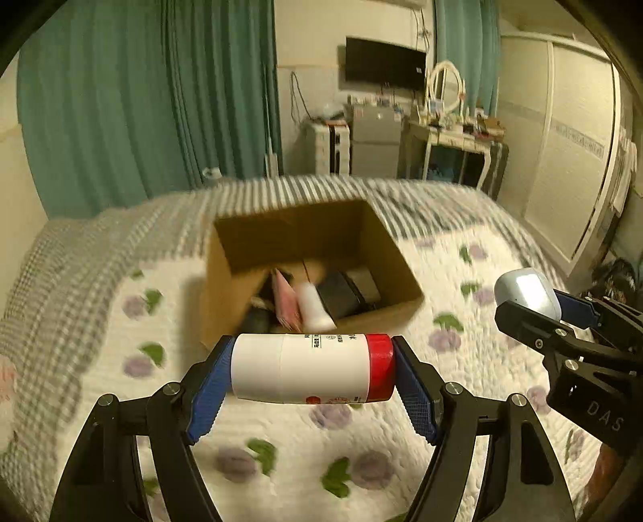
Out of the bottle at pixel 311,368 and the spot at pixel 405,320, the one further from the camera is the spot at pixel 405,320.
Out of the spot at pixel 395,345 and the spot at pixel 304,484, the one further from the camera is the spot at pixel 304,484.
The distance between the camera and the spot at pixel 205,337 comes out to 20 cm.
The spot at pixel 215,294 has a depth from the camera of 27 cm.
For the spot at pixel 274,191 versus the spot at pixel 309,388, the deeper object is the spot at pixel 274,191.
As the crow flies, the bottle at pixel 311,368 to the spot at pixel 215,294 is 20 cm.
